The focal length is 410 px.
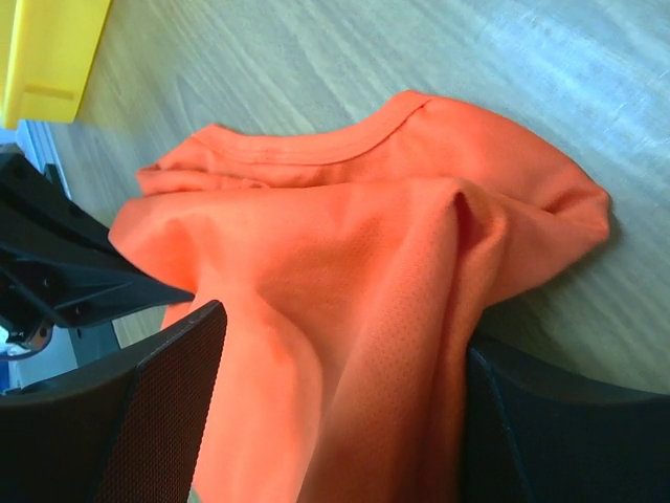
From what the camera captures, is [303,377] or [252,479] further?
[252,479]

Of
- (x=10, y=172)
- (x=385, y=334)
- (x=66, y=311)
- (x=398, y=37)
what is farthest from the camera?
(x=66, y=311)

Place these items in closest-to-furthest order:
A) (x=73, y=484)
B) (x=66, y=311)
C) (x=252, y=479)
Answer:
(x=73, y=484) → (x=252, y=479) → (x=66, y=311)

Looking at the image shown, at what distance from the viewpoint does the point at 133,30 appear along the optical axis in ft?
1.04

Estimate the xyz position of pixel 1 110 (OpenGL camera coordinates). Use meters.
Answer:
(-0.319, 0.135, -0.385)

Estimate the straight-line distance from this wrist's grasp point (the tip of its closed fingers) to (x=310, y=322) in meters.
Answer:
0.02

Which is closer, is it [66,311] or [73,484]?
[73,484]

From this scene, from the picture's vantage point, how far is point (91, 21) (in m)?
0.35

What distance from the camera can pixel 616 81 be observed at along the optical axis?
0.11 meters

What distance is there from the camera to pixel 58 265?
21.1cm

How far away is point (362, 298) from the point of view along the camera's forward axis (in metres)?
0.14

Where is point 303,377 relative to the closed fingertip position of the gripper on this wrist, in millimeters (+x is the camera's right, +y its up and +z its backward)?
(-8, -30, -17)

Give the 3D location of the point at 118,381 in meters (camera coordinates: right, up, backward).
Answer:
(-0.043, -0.025, -0.079)

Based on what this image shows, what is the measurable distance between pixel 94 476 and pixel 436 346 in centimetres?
7.4

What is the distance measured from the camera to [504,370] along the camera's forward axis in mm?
82

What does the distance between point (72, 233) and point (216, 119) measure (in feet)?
0.34

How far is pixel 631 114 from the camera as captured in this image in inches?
4.12

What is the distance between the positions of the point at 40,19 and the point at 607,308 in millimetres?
430

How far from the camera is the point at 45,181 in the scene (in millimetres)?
226

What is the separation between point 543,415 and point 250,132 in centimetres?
19.6

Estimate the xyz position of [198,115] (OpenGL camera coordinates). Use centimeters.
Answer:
(-8.7, 8.6, -25.5)

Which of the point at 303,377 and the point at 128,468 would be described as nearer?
the point at 128,468

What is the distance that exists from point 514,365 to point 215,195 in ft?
0.48

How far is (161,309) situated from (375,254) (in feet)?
0.77

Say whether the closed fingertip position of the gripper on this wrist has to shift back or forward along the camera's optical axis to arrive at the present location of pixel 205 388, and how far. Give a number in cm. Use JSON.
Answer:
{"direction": "back", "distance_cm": 2.1}

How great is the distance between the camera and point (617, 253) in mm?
109

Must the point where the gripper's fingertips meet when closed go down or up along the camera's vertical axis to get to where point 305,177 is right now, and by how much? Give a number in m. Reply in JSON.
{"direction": "up", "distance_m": 0.052}
